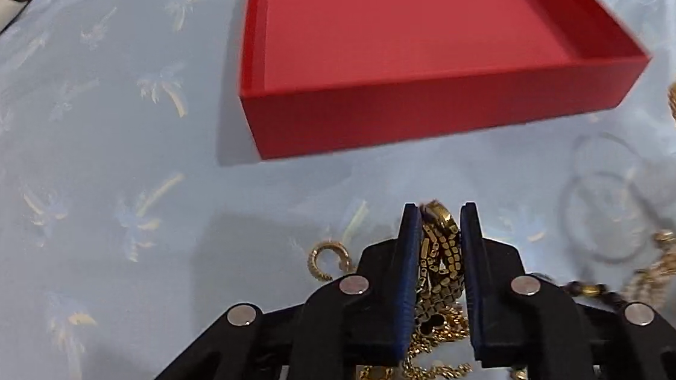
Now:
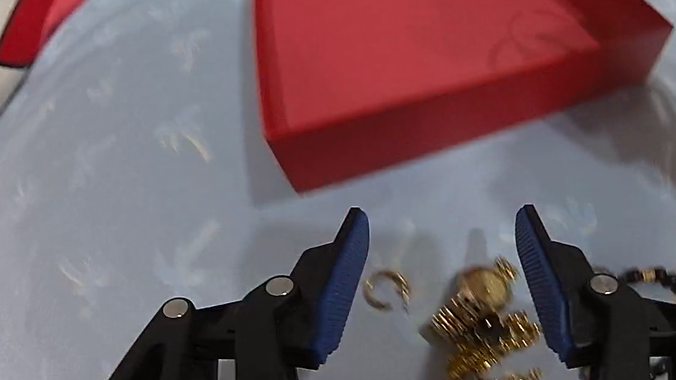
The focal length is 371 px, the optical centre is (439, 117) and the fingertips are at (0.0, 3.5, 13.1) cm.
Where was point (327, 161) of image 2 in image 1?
[295, 131]
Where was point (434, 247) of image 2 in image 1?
[381, 229]
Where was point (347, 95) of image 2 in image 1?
[324, 70]
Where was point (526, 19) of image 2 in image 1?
[509, 30]
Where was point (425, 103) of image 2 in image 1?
[398, 88]
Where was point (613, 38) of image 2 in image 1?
[591, 59]
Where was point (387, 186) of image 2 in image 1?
[349, 165]
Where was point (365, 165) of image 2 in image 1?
[331, 141]
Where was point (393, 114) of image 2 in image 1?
[364, 96]
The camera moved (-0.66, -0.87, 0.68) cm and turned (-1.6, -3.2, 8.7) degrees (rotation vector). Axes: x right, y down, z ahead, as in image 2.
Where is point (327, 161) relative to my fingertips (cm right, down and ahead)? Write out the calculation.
In image 1: (295, 131)
Lens distortion: small
With the camera's turn undone = (295, 131) rotated by (1.6, 3.2, -8.7) degrees = (321, 140)
Shift in y = 140 - 161 = -21 px
Pixels from centre = 140 - 117 = 23 px
Depth = (focal length * move down - pixels from centre * move ahead) / shift = (371 * (-0.87) - 23 * 0.68) / (-21) = (-322.77 - 15.64) / (-21) = -338.41 / (-21) = 16.1 cm
Right of the camera ~ -5.0 cm
Down from the camera ~ 2.0 cm
From the fingertips = (right, down, depth) - fingertips = (-5.0, 2.0, 16.1) - (0.0, 3.5, 13.1) = (-5.0, -1.5, 3.0) cm
Between the fingers? no
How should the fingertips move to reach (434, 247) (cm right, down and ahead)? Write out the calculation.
In image 1: (381, 229)
Lens distortion: small
With the camera's turn undone = (381, 229) rotated by (1.6, 3.2, -8.7) degrees = (419, 223)
Shift in y = 223 - 247 = -24 px
Pixels from centre = 223 - 117 = 106 px
Depth = (focal length * move down - pixels from centre * move ahead) / shift = (371 * (-0.87) - 106 * 0.68) / (-24) = (-322.77 - 72.08) / (-24) = -394.85 / (-24) = 16.5 cm
Right of the camera ~ -0.2 cm
Down from the camera ~ 6.1 cm
From the fingertips = (right, down, depth) - fingertips = (-0.2, 6.1, 16.5) - (0.0, 3.5, 13.1) = (-0.2, 2.6, 3.4) cm
Between the fingers? no
